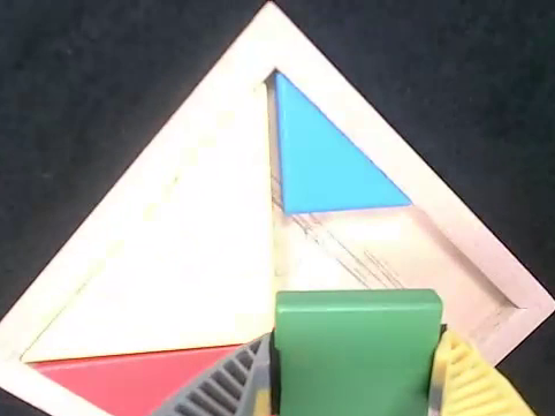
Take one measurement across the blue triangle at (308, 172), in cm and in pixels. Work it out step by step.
True size ≈ 2.5 cm
Edges: (281, 200), (346, 135)
Size in pixels = √((346 − 281)² + (200 − 135)²) = 92 px
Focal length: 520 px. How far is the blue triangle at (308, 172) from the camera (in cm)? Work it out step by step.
Distance from the camera = focal length × true size / size in pixels = 520 × 2.5 / 92 = 14.1 cm
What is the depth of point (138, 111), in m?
0.13
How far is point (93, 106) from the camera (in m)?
0.13
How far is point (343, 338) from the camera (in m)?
0.12
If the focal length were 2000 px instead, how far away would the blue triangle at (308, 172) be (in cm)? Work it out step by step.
Distance from the camera = focal length × true size / size in pixels = 2000 × 2.5 / 92 = 54.3 cm
